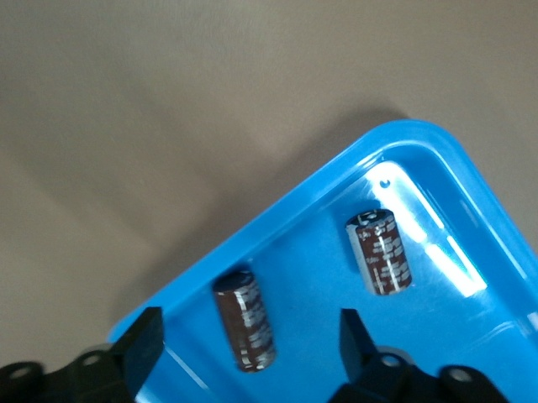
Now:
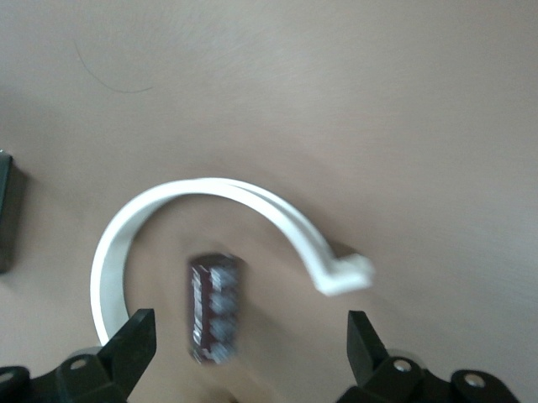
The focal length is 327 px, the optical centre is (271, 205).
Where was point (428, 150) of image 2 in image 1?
out of view
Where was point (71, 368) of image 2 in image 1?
on the gripper
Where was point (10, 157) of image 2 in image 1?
out of view
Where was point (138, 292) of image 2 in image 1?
out of view
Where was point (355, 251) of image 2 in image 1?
out of view
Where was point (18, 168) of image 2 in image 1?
out of view
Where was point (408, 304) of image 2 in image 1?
out of view
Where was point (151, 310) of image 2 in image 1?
on the gripper
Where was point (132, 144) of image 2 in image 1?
out of view
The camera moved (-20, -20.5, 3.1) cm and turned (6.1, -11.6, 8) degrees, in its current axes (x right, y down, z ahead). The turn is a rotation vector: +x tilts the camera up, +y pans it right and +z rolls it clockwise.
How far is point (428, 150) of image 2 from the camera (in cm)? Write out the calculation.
Match in image 1: out of view, so can't triangulate
Depth ≈ 17.7 cm
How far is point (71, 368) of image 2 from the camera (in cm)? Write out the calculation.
Match in image 1: it moves with the camera, so can't triangulate
Depth ≈ 10.2 cm
